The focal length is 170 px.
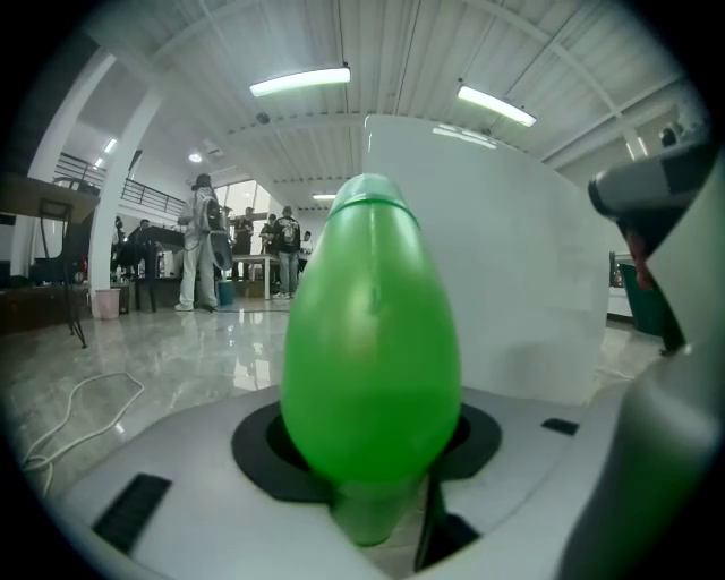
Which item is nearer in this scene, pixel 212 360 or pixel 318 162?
pixel 212 360

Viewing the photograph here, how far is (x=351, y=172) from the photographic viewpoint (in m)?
3.566

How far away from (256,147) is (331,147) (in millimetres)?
1491

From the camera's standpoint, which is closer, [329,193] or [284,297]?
[284,297]

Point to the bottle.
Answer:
[368, 339]

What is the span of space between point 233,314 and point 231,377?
4.252 feet

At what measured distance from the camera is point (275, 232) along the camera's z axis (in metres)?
2.765

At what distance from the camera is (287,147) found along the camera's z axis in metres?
2.576

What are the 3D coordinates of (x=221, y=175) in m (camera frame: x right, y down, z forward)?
(-5.768, -4.690, 4.841)

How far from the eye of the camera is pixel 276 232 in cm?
275.9

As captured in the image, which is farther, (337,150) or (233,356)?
(337,150)

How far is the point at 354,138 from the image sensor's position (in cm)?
246.6

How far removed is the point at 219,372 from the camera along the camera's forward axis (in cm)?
47.7

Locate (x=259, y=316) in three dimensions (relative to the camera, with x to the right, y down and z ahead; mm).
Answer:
(-971, 231, 1425)

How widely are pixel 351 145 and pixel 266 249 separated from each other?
2546 millimetres

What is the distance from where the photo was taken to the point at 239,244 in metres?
3.351

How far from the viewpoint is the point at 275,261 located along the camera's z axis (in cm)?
297.4

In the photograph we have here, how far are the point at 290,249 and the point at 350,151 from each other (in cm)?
228.4
